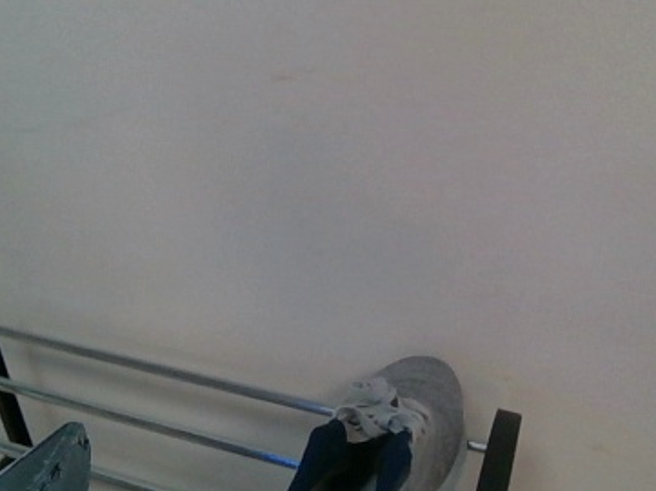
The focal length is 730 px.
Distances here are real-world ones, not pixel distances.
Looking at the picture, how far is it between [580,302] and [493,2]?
0.693 ft

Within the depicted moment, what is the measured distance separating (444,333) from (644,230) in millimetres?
162

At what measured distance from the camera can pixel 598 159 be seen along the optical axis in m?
0.455

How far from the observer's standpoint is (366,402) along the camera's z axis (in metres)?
0.434

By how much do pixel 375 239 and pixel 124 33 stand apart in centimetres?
22.9

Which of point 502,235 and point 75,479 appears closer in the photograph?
point 75,479

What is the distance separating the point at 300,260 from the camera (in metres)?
0.561

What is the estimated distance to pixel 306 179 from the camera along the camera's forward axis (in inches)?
20.70

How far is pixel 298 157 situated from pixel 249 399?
245mm

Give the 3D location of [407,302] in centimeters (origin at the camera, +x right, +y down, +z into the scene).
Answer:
(6.0, 4.4, 54.7)

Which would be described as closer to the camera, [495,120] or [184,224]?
[495,120]

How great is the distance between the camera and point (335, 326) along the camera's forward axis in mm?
578

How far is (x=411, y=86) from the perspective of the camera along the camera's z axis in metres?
0.470

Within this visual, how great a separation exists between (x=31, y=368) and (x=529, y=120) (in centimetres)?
55.1

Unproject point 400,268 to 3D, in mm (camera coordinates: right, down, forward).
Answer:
(54, 17, 535)

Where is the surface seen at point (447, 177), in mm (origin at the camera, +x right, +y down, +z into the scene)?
(81, -45, 491)

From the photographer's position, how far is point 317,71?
19.11 inches

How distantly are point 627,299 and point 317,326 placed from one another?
0.235 m

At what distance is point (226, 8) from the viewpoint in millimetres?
484

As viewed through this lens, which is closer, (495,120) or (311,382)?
(495,120)

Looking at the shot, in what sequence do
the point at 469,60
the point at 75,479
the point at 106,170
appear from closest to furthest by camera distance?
the point at 75,479, the point at 469,60, the point at 106,170

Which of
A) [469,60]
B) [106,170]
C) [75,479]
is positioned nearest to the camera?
[75,479]

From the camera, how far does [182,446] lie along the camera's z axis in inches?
28.27
